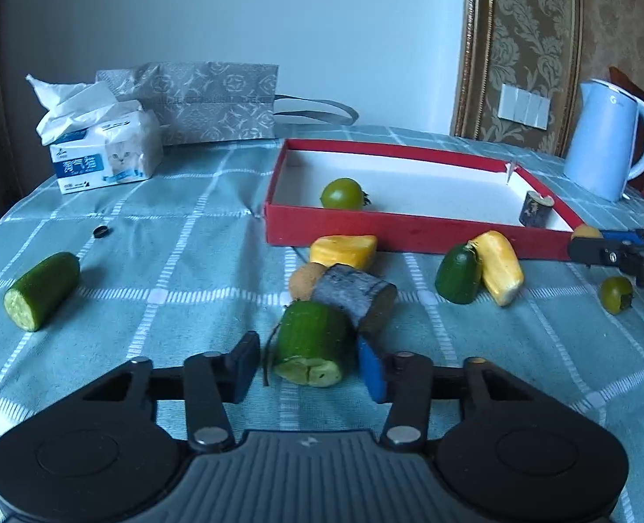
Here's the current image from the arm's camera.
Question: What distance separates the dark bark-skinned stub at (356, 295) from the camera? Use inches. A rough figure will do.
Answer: 6 in

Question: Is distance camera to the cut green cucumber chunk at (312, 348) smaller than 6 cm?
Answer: no

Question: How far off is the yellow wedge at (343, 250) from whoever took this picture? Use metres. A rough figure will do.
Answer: 0.21 m

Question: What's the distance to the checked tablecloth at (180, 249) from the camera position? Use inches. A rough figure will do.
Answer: 9 in

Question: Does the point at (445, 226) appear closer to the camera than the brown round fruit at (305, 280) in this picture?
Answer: no

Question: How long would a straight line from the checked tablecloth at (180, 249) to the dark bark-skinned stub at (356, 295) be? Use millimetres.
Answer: 147 mm

